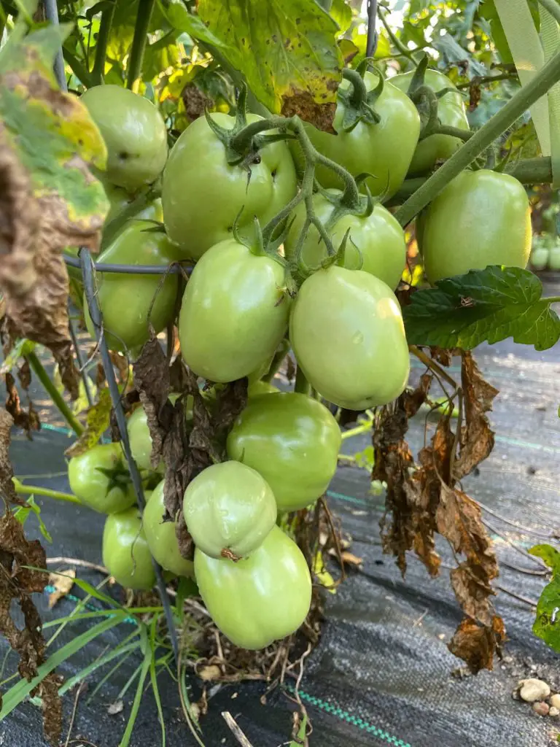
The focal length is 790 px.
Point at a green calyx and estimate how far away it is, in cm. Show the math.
Position in the image: (245, 135)
Opposite edges: (207, 110), (259, 161)
Size in pixels = sqrt((259 - 207)^2 + (161 - 110)^2) = 73 px
Actual size ≈ 3.0 cm
Depth = focal length * actual size / size in pixels = 790 * 3.0 / 73 = 32.5 cm
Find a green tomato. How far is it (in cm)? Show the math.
Position in the image: (221, 188)
Opposite edges: (164, 212), (291, 158)
Size in pixels = sqrt((291 - 164)^2 + (212 - 158)^2) = 138 px
Actual size ≈ 5.8 cm
Depth = focal length * actual size / size in pixels = 790 * 5.8 / 138 = 33.2 cm
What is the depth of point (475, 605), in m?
0.461
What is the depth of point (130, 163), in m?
0.353
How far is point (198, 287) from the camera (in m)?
0.317
